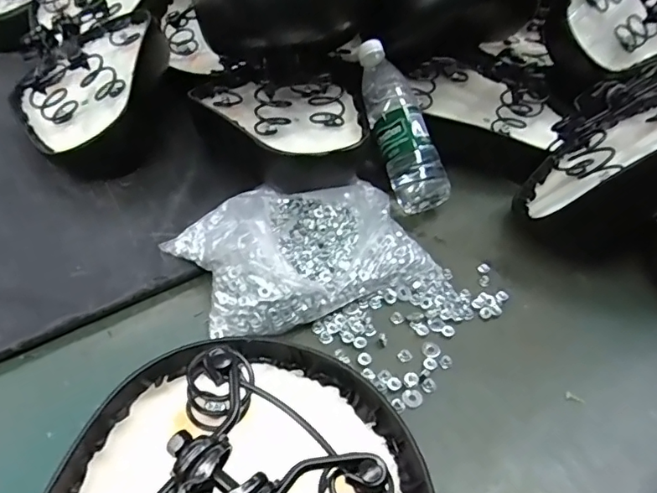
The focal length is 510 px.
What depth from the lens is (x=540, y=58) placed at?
0.788 m

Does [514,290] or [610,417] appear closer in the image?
[610,417]

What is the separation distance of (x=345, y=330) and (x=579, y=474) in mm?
224

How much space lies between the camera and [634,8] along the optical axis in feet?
2.228

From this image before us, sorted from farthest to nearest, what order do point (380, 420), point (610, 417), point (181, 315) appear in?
1. point (181, 315)
2. point (610, 417)
3. point (380, 420)

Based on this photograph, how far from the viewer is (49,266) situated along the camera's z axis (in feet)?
1.688

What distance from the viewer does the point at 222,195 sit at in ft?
1.991

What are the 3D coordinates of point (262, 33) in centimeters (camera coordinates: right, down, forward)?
(-7.0, -22.8, 54.6)

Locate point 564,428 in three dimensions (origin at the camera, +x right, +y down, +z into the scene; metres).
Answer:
(0.199, 0.154, 0.431)

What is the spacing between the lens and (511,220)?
23.99 inches

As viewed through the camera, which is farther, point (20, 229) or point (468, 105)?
point (468, 105)

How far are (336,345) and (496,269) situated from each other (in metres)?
0.213

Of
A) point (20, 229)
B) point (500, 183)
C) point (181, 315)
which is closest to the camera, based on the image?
point (181, 315)

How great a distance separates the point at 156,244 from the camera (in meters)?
0.547

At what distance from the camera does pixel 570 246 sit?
0.575 meters

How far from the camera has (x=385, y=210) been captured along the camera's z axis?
57.3 centimetres

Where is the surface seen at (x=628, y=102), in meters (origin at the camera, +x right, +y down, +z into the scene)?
(0.308, -0.148, 0.524)

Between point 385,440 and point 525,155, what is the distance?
0.435m

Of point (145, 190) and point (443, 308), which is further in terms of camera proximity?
point (145, 190)

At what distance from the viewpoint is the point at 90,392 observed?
43.7 centimetres

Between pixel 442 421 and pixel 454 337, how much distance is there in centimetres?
9.1

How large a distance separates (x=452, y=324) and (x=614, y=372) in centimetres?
15.0

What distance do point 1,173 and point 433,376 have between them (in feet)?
1.864
